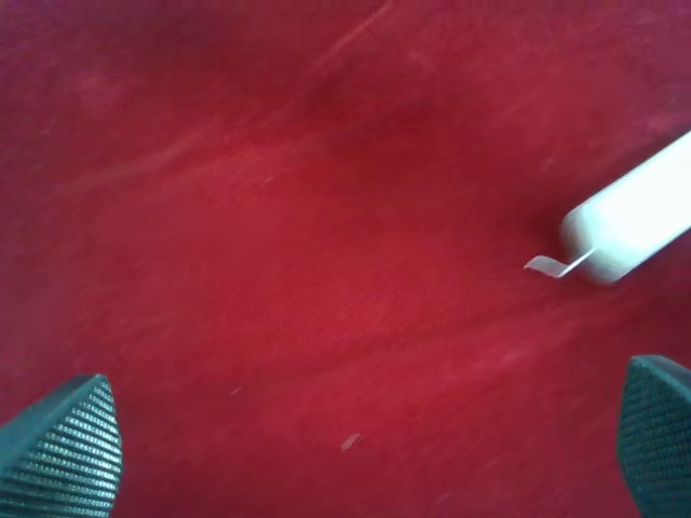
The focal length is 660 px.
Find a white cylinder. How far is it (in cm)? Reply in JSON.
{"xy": [637, 215], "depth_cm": 40.0}
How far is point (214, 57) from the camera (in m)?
0.450
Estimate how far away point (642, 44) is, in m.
0.507
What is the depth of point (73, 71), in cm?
43.1
